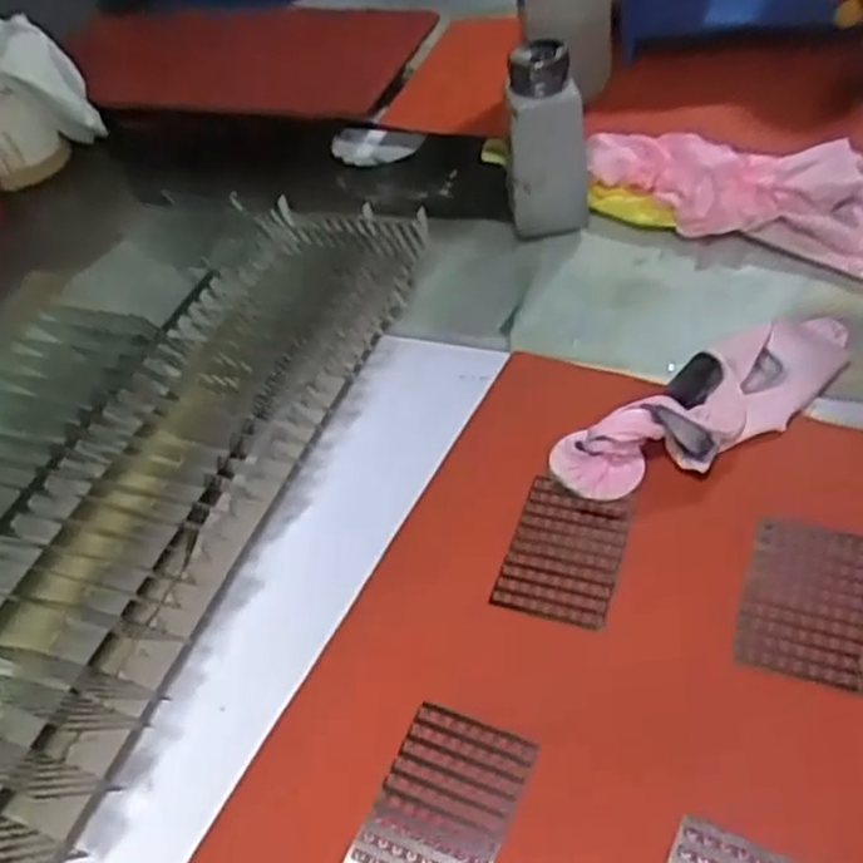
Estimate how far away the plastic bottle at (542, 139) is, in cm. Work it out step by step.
Opposite edges: (545, 38), (549, 235)
Real size ≈ 13.5 cm
Apparent size = √((549 − 545)² + (235 − 38)²) = 197 px
Focal length ≈ 890 px
Distance = focal length × real size / apparent size = 890 × 13.5 / 197 = 61.0 cm
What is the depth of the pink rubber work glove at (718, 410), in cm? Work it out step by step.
Opposite edges: (560, 484), (847, 330)
Real size ≈ 18.0 cm
Apparent size = √((847 − 560)² + (484 − 330)²) = 326 px
Distance = focal length × real size / apparent size = 890 × 18.0 / 326 = 49.1 cm
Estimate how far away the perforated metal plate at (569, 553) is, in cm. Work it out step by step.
Opposite edges: (549, 475), (510, 609)
Real size ≈ 7.1 cm
Apparent size = √((549 − 510)² + (609 − 475)²) = 140 px
Distance = focal length × real size / apparent size = 890 × 7.1 / 140 = 45.1 cm
